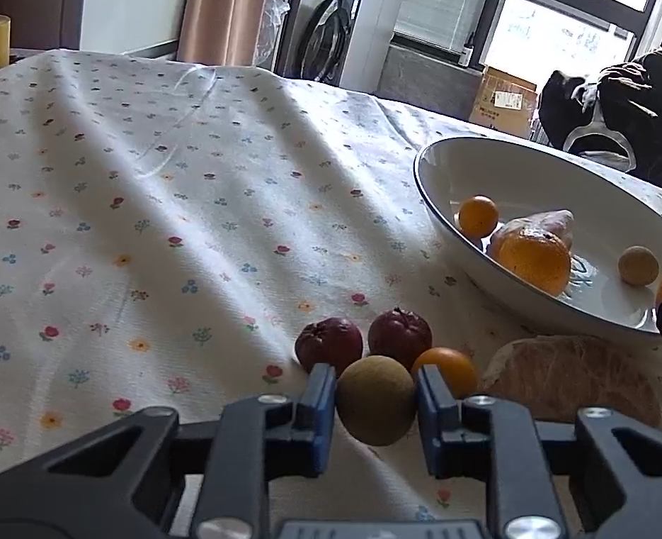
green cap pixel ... can't see any green cap
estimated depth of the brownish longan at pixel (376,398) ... 13.3 centimetres
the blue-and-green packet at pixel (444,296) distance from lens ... blue-and-green packet not found
